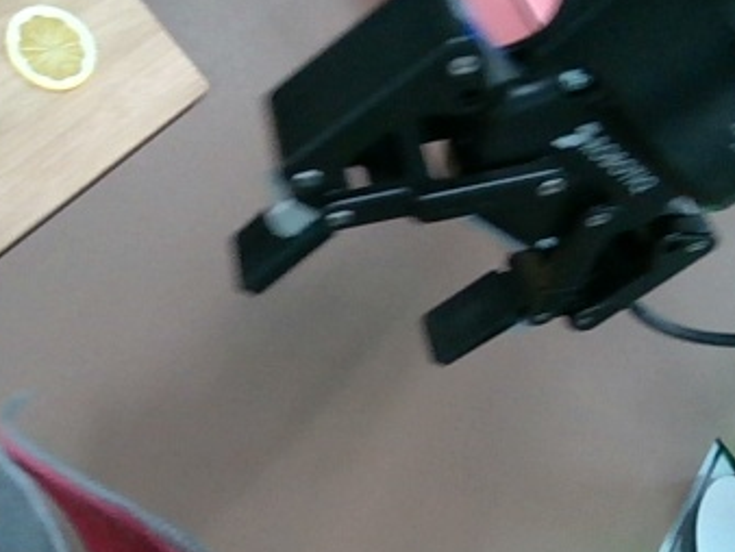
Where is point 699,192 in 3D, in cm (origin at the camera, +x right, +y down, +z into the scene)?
(10.3, -2.6, 27.2)

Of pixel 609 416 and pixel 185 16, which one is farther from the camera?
pixel 609 416

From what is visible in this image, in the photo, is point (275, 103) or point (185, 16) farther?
point (185, 16)

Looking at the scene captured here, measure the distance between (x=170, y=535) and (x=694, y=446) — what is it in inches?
33.38

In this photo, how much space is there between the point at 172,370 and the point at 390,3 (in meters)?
0.38

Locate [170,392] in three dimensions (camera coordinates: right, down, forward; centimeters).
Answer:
(-13.9, 8.2, 58.2)

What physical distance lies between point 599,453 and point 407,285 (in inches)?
10.80

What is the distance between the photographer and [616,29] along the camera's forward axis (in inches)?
9.98

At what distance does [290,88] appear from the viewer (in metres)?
0.28

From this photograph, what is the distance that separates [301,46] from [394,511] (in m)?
0.40

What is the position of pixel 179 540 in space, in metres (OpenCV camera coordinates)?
(-0.047, 0.066, 0.203)

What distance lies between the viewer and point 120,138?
602 mm

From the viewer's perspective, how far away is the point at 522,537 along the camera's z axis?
74.9 centimetres

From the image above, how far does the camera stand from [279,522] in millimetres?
606

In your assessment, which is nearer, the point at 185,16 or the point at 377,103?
the point at 377,103

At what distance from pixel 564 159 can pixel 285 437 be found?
16.00 inches

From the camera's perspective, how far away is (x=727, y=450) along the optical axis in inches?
38.24

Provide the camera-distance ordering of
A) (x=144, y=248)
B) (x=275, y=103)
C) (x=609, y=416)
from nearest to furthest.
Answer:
1. (x=275, y=103)
2. (x=144, y=248)
3. (x=609, y=416)

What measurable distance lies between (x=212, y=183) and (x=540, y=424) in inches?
15.11

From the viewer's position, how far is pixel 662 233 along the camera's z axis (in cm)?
29.9

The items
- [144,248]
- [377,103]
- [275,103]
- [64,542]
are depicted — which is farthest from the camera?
[144,248]

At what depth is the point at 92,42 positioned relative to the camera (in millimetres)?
605

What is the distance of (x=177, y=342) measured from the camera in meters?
0.59
